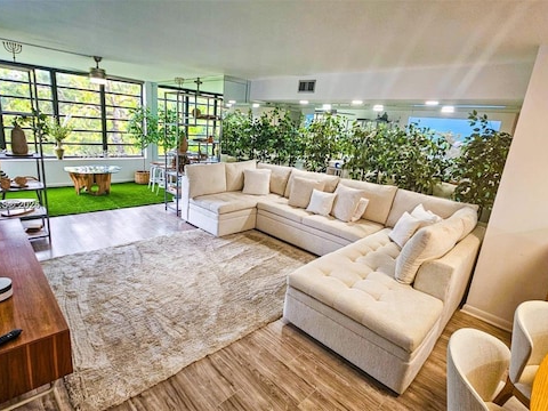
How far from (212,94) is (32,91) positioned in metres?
3.81

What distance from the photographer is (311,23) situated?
2540 mm

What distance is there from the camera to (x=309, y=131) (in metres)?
5.10

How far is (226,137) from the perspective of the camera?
5946 mm

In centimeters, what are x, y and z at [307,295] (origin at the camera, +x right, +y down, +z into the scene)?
(26, 70, 237)

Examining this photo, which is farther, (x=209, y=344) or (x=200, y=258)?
(x=200, y=258)

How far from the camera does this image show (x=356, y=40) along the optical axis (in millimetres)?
2919

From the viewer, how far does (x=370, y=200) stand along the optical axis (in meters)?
4.03

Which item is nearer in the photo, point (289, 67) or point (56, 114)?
point (289, 67)

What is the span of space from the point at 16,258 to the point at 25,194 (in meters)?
4.48

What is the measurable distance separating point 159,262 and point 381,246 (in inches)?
97.0

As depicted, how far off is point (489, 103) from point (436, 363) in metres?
2.89

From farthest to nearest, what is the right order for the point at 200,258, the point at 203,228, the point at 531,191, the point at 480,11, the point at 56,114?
1. the point at 56,114
2. the point at 203,228
3. the point at 200,258
4. the point at 531,191
5. the point at 480,11

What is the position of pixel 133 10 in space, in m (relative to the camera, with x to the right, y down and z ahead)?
(-1.21, -1.67, 2.51)

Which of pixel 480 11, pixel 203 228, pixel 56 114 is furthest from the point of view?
pixel 56 114

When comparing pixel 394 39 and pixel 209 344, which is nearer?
pixel 209 344

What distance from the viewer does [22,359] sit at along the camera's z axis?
137 centimetres

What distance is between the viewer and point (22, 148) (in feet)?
10.6

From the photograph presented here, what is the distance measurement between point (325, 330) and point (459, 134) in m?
2.91

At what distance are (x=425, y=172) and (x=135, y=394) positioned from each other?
3.87 m

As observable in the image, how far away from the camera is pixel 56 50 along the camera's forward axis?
14.5 feet

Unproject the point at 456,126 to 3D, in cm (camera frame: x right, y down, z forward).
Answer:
(218, -96, 374)

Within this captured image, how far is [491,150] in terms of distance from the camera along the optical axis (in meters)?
3.32
